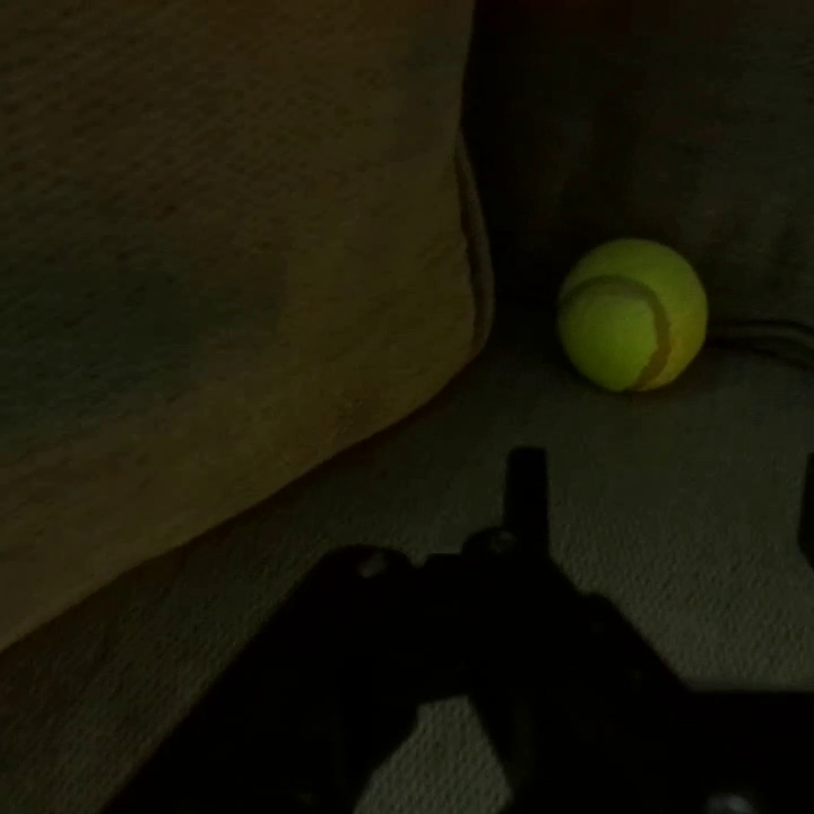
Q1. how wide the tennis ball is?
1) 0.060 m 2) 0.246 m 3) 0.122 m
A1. 1) 0.060 m

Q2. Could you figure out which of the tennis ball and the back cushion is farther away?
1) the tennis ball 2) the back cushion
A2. 1) the tennis ball

